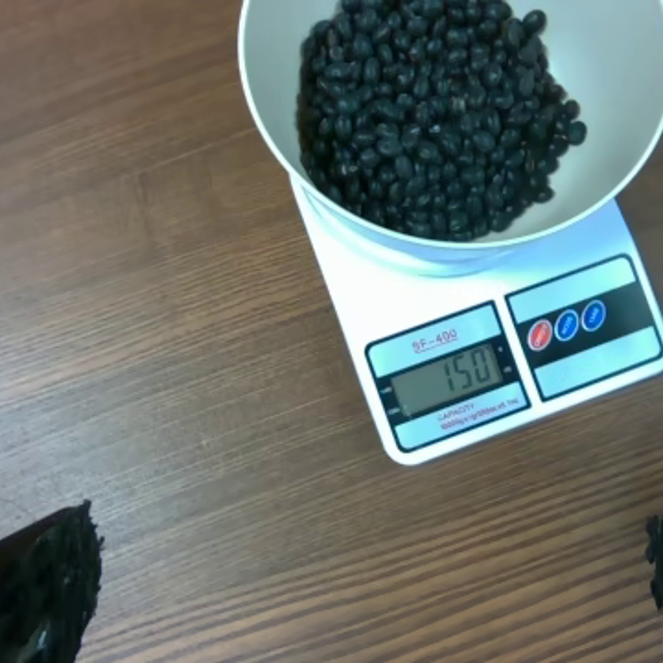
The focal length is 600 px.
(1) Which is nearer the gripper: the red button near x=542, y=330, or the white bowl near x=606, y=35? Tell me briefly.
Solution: That would be the red button.
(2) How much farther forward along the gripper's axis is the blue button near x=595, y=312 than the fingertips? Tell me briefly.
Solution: 0.199 meters ahead.
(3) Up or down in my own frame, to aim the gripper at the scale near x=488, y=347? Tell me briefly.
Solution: Move the gripper down.
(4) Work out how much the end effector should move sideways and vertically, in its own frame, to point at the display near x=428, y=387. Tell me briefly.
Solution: Shift 0.019 meters to the right and 0.078 meters down.
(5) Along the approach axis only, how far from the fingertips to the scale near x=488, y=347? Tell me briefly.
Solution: About 0.188 meters.
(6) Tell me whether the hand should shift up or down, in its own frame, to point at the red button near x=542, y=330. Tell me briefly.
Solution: The gripper should go down.
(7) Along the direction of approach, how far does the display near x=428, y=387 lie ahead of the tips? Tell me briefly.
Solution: Something like 0.177 meters.
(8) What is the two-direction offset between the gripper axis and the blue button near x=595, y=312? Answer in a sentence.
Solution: Move the gripper 0.102 meters to the right and 0.048 meters down.
